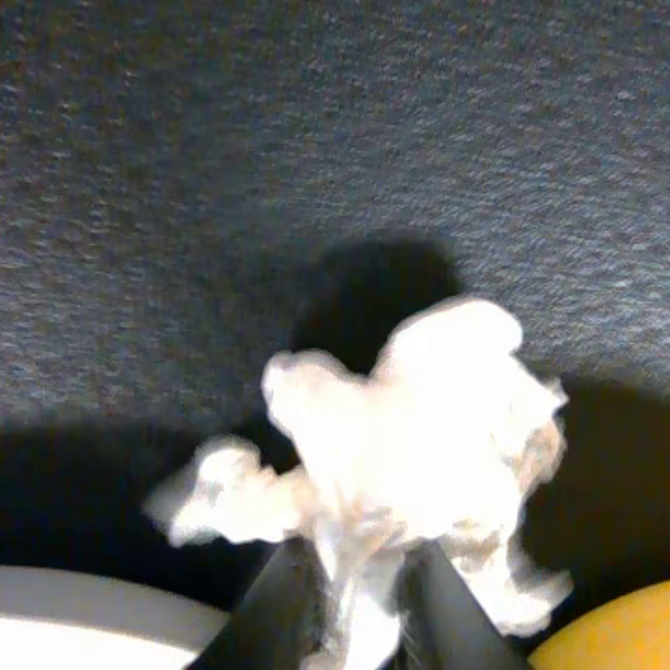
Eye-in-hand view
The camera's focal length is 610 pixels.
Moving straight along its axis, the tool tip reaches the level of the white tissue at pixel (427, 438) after 0.007 m.
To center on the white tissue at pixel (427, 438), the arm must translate right.
